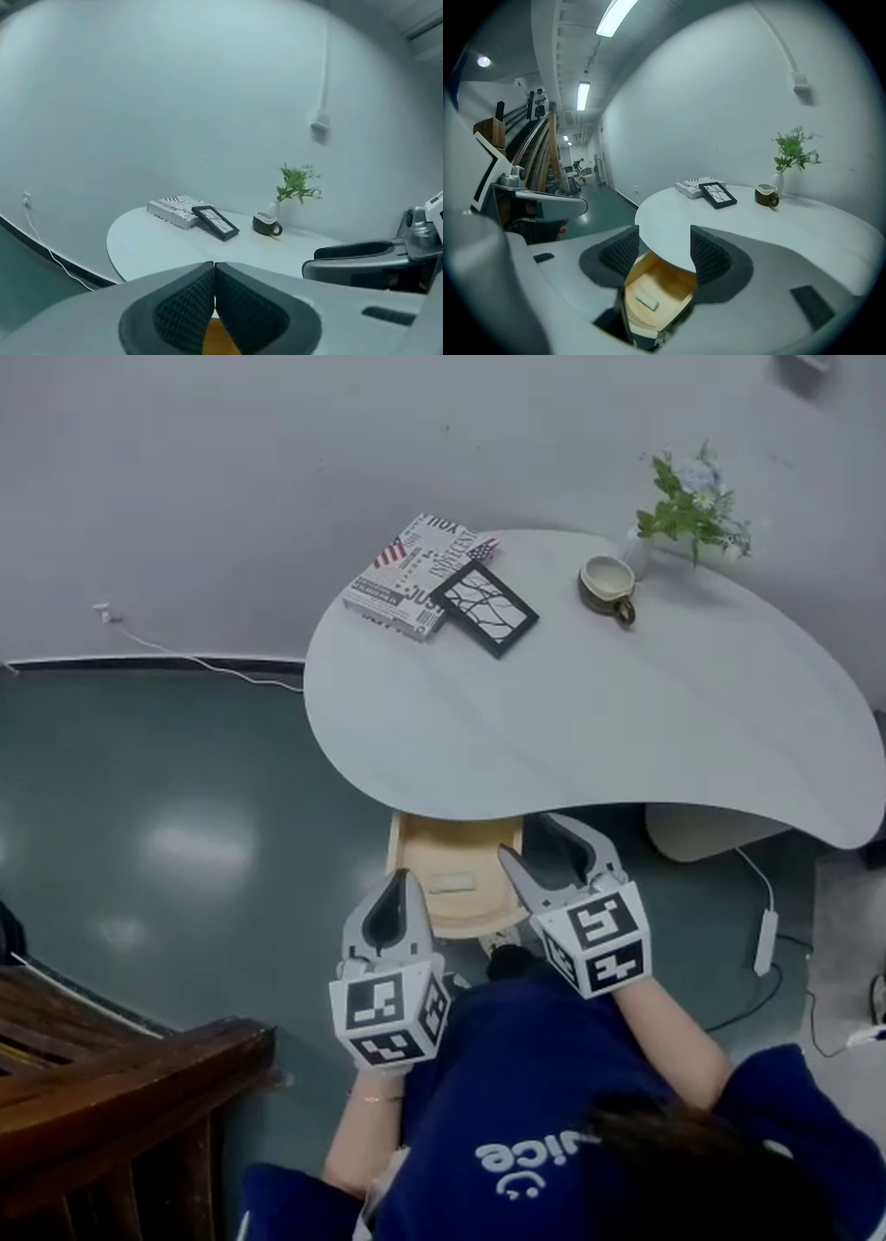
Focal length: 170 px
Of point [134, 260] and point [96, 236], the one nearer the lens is point [134, 260].
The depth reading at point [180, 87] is 75.1 cm.
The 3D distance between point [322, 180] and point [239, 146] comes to 48.7 cm.
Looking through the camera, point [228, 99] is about 77.1 cm away.
